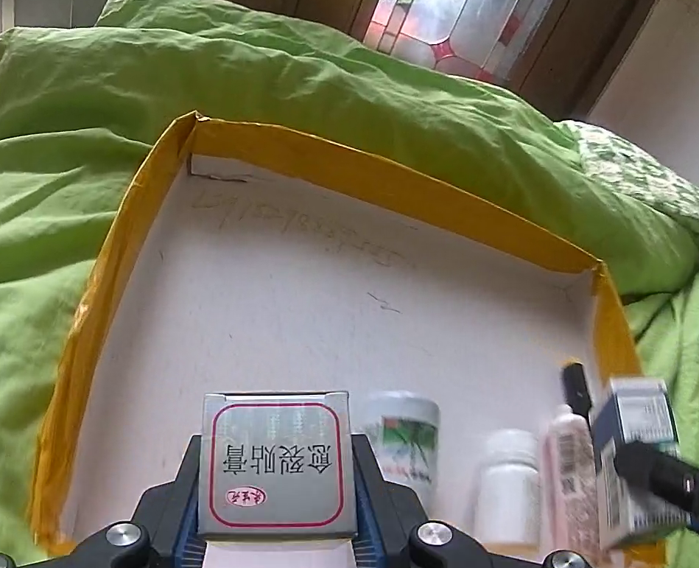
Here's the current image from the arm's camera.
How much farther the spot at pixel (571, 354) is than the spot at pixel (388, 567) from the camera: 22.7 cm.
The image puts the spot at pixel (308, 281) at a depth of 24.0 cm.
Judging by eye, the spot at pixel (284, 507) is 8.2 cm from the camera.
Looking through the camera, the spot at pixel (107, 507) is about 13.4 cm away.
